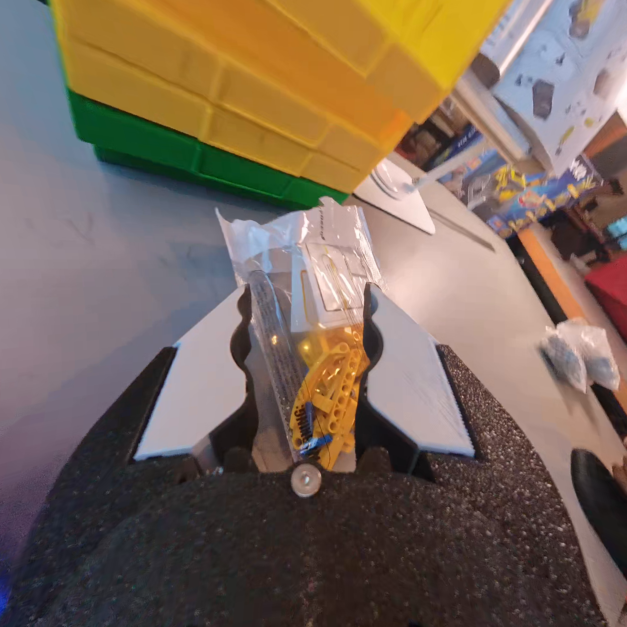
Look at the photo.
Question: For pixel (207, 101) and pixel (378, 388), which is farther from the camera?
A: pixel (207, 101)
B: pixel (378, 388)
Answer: A

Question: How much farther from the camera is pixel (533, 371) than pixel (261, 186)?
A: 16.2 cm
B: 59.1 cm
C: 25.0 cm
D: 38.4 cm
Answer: C

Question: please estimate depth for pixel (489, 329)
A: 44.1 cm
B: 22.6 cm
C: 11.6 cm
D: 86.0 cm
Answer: A

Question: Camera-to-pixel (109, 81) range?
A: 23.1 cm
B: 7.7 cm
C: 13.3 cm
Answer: C

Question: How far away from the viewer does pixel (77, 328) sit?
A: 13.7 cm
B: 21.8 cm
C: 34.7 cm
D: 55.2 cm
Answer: A

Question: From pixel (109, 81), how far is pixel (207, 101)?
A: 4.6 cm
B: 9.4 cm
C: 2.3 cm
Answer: A

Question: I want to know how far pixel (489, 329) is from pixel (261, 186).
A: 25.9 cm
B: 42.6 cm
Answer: B

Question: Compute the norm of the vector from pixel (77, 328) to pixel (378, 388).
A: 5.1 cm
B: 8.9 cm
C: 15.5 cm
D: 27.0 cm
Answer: C

